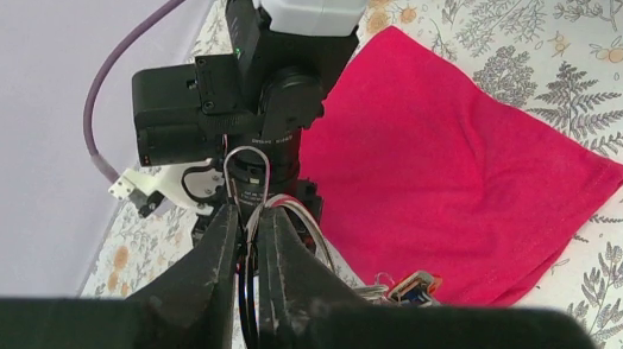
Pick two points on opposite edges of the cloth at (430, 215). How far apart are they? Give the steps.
Real size: about 18.6 cm
Endpoints: (393, 277), (499, 103)
Apparent size = sqrt((499 - 393)^2 + (277 - 103)^2) = 204 px
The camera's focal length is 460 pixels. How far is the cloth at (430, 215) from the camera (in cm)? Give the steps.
Depth = focal length * real size / apparent size = 460 * 18.6 / 204 = 41.9 cm
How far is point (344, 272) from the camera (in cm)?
48.7
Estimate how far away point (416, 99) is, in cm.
47.1
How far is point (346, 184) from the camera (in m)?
0.50
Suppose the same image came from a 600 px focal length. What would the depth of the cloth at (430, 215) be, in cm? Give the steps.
Depth = focal length * real size / apparent size = 600 * 18.6 / 204 = 54.7 cm
